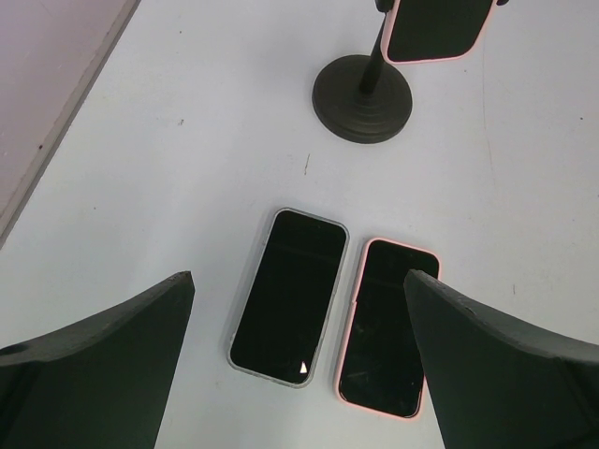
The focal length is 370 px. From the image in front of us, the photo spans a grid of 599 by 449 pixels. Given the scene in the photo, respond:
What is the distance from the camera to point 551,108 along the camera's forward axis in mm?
435

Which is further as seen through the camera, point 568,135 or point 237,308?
point 568,135

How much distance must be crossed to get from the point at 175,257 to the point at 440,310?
27.2 cm

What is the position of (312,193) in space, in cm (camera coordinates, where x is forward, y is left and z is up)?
(36.8, -0.9, 3.4)

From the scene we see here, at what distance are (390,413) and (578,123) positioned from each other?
15.70 inches

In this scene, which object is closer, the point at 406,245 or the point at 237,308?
the point at 237,308

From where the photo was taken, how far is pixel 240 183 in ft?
1.194

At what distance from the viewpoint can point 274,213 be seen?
35.0 cm

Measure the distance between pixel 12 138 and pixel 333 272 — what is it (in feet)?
1.137

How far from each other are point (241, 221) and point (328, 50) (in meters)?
0.237

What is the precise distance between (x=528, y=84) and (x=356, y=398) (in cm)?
41.8

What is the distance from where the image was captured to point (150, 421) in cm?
10.8

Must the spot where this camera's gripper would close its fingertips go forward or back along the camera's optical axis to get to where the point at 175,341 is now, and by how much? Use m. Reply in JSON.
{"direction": "back", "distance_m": 0.020}

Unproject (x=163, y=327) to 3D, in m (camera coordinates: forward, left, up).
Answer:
(0.119, 0.045, -0.033)

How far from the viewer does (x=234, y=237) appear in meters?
0.345

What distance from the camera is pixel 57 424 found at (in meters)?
0.069

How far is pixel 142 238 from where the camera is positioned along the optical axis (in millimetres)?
336

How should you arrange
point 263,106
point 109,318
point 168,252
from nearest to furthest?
point 109,318 < point 168,252 < point 263,106

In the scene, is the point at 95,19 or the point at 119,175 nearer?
the point at 119,175

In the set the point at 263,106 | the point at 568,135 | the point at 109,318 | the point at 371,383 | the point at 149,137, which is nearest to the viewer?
the point at 109,318

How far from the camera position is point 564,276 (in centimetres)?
36.4

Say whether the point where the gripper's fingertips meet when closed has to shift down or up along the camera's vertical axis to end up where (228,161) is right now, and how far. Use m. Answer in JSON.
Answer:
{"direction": "up", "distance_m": 0.085}

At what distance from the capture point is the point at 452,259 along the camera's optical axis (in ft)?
1.178

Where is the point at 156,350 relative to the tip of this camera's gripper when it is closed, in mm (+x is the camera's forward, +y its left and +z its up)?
(-36, 44, -21)

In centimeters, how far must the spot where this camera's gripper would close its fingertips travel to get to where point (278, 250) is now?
18.8

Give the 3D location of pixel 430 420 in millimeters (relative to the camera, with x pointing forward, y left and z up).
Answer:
(309, -109, -164)

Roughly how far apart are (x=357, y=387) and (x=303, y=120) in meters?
0.270
